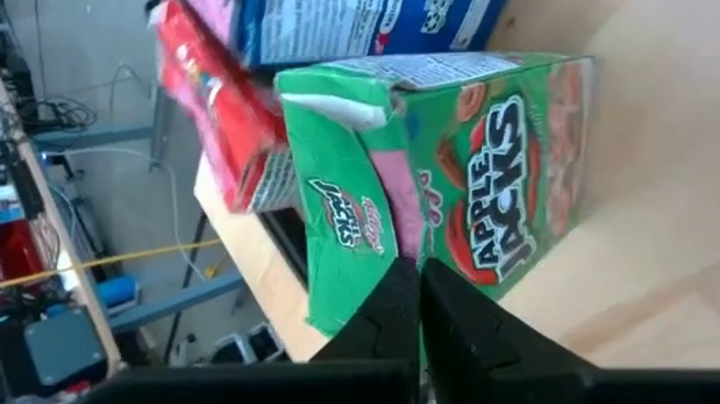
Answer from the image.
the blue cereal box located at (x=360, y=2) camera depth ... 0.139 meters
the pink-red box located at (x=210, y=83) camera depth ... 0.150 meters
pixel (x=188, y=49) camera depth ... 0.155 meters
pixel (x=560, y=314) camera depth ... 0.208 meters
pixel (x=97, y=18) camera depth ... 3.319 meters
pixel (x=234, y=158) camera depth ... 0.150 meters
